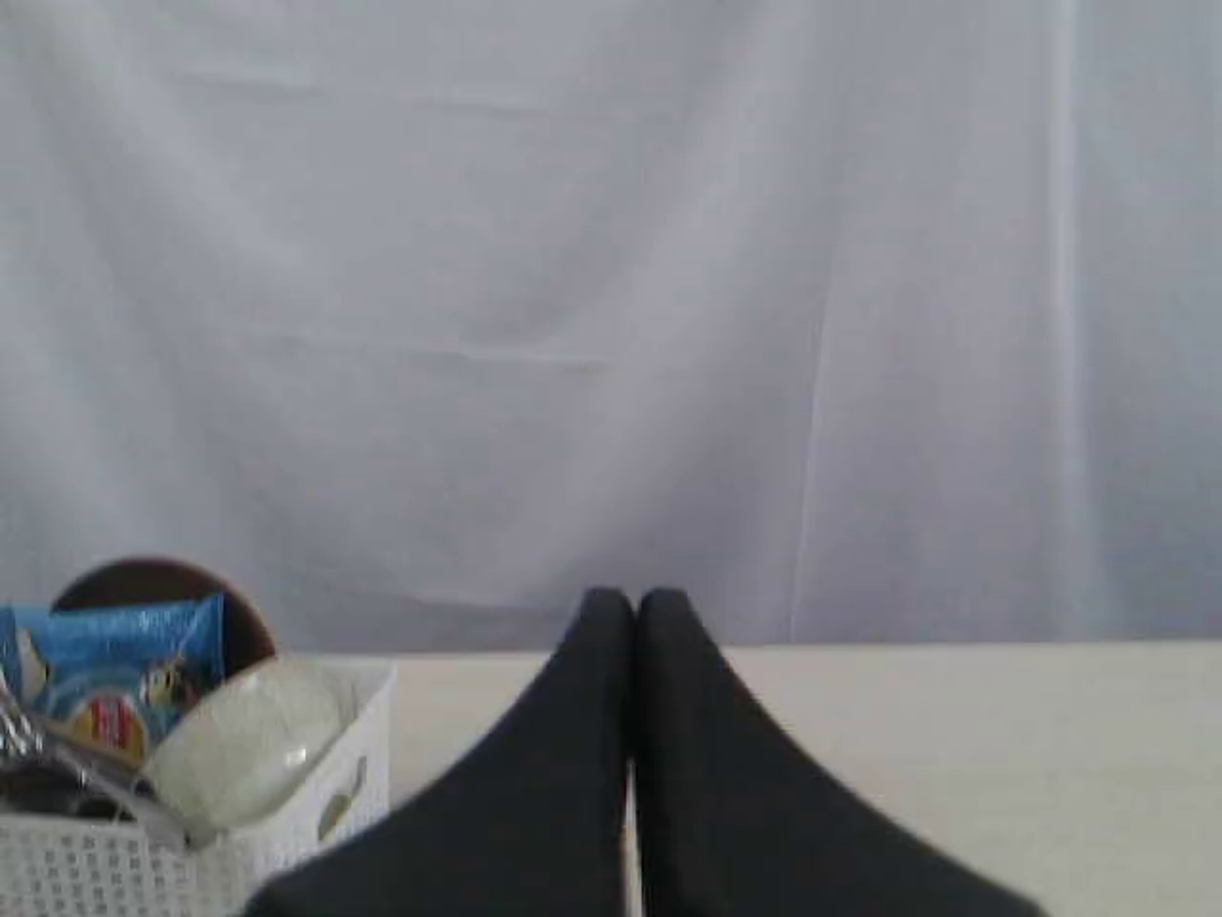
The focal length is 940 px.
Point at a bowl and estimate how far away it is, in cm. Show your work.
Location: (243, 749)
Edge pixels: (204, 698), (293, 787)
Apparent span = sqrt((293 - 204)^2 + (787 - 698)^2) = 126 px
Real span ≈ 5.7 cm
Depth = focal length * real span / apparent span = 940 * 5.7 / 126 = 42.5 cm
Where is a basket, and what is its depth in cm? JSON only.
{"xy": [65, 868], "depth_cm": 41.6}
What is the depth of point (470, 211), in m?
0.73
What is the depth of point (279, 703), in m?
0.45
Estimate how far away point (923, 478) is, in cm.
77.6
